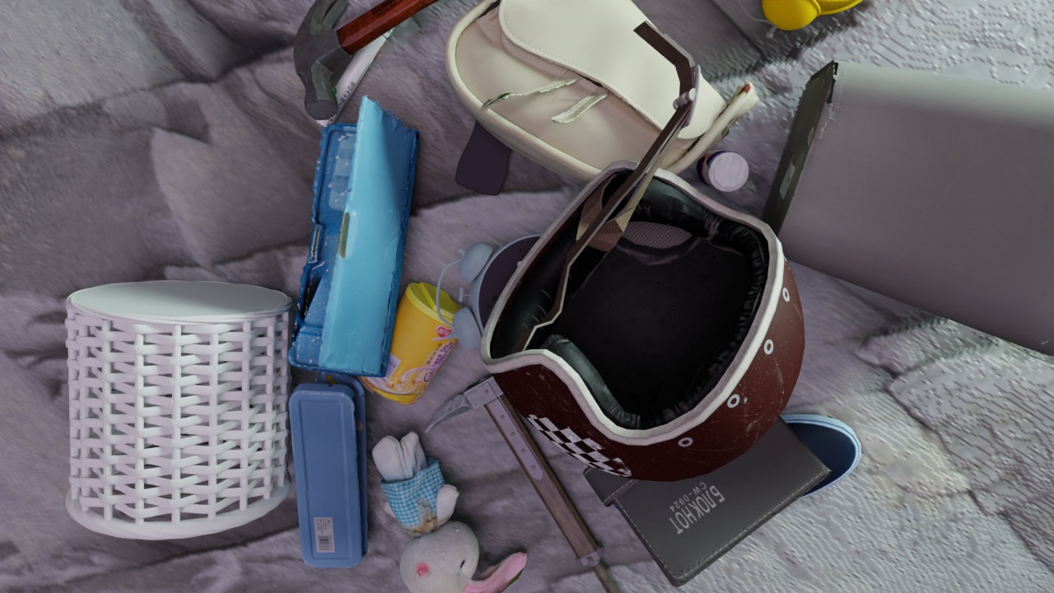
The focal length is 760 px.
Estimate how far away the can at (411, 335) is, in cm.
72.0
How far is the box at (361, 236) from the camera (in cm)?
65.5
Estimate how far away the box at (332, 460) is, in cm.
74.5
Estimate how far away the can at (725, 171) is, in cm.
65.0
